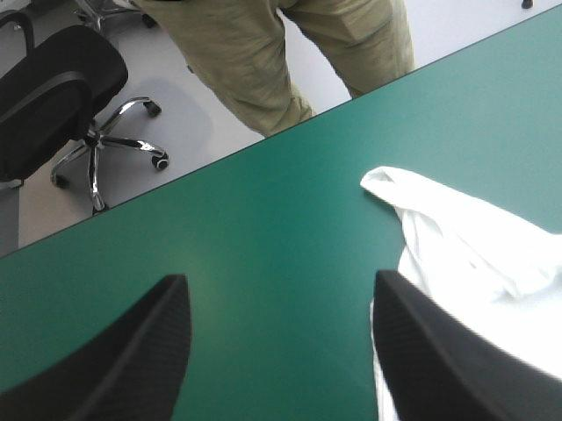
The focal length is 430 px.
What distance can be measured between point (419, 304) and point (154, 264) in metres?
0.42

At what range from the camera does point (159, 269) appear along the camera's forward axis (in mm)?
470

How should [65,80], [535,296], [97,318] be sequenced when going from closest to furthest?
[535,296] < [97,318] < [65,80]

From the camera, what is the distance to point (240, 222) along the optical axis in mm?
462

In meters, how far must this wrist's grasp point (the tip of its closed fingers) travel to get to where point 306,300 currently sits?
0.29

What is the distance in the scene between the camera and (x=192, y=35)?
0.61m

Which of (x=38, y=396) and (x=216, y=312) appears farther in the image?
(x=216, y=312)

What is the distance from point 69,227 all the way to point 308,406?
36.4 cm

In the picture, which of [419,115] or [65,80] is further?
[65,80]

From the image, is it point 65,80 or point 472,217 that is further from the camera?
point 65,80

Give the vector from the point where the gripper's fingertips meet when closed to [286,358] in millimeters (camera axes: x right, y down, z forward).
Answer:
(7, 117, 263)

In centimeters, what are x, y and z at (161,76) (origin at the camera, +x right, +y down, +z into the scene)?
(-52.7, -51.1, 197.9)

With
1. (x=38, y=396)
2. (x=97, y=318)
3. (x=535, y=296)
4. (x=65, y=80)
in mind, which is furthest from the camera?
(x=65, y=80)

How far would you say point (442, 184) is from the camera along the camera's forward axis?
0.40 meters

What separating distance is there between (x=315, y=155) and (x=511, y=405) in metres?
0.41

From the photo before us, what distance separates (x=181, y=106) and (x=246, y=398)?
1600mm

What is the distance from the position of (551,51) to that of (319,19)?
35.9 cm

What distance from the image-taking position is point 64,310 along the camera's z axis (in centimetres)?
48.9

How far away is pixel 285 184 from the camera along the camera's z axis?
46.3 cm

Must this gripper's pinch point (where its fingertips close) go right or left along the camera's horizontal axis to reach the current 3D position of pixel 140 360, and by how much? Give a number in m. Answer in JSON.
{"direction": "left", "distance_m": 0.027}

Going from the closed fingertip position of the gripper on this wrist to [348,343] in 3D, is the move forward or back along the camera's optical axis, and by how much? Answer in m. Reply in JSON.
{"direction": "forward", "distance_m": 0.251}

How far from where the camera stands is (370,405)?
345 millimetres

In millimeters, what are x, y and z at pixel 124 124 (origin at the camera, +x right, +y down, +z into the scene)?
(-670, -281, 1908)

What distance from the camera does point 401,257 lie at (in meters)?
0.39

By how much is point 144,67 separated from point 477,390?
7.144 feet

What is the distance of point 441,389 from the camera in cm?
7.5

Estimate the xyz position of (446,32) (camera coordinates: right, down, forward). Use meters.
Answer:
(0.550, -0.509, 1.425)
